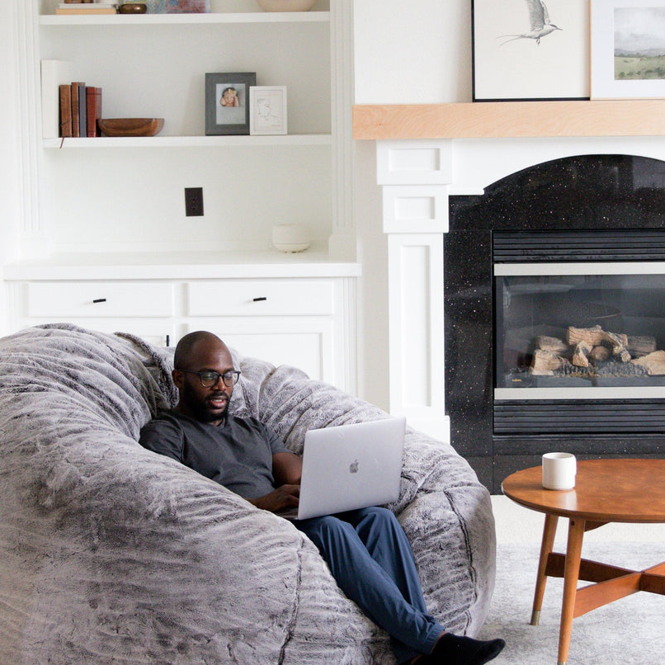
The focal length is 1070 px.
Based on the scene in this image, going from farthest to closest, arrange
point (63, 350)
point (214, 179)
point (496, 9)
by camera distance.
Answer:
point (214, 179), point (496, 9), point (63, 350)

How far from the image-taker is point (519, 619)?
2820 mm

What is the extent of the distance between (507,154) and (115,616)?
239 cm

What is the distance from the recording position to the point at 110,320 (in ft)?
13.6

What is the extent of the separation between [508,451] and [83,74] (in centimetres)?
242

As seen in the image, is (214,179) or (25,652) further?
(214,179)

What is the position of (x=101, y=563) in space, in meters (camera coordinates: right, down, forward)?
(-0.48, 0.48, 2.25)

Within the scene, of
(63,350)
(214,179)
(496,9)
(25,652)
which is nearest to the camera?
(25,652)

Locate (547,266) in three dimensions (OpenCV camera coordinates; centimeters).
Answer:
(82, -25, 405)

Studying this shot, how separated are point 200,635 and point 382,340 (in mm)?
2008

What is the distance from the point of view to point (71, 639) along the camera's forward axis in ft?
7.48

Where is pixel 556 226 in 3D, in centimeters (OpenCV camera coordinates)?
(85, -40, 400)

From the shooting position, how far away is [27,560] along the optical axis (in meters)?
2.32

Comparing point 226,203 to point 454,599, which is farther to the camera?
point 226,203

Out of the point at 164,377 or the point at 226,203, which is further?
the point at 226,203

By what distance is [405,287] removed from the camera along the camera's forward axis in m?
4.03

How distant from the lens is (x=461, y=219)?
4.01 meters

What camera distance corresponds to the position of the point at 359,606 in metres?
2.36

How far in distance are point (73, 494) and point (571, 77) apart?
249cm

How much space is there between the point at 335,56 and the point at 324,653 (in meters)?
2.73

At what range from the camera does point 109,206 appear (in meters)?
4.73

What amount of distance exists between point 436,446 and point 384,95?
160cm

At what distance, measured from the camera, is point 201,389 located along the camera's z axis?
8.91 feet
